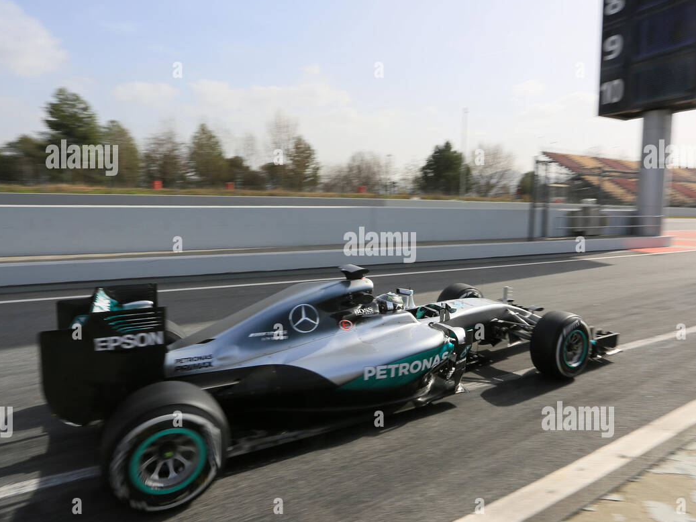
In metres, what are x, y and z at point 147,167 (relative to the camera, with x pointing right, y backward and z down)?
(-13.58, -35.68, -6.33)

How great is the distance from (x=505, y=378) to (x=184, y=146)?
34795 millimetres

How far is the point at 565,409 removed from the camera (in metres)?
4.13

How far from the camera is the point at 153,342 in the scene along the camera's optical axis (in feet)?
10.7

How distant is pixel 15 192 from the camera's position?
1068 inches

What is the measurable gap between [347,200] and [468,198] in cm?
901

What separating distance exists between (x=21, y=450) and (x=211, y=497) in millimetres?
1529

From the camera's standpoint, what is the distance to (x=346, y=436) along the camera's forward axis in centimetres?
374

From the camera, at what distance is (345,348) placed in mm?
3742

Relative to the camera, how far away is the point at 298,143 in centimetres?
4057

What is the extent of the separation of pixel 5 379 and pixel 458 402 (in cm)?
417

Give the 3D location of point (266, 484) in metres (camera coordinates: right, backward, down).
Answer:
(-0.50, -3.14, 1.39)

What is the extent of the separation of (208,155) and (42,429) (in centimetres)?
3515

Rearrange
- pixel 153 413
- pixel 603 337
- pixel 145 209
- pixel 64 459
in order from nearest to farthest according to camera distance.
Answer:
pixel 153 413, pixel 64 459, pixel 603 337, pixel 145 209

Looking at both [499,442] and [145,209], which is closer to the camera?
[499,442]

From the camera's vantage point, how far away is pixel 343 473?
323 centimetres

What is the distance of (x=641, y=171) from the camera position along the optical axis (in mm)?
18437

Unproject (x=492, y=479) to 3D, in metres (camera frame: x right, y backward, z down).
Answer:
(0.91, -3.11, 1.38)

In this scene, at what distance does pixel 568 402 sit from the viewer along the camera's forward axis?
4.29m

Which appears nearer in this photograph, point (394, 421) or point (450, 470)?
point (450, 470)

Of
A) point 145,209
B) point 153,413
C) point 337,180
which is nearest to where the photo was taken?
point 153,413

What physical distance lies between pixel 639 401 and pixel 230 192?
99.7ft

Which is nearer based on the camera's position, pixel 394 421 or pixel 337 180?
pixel 394 421
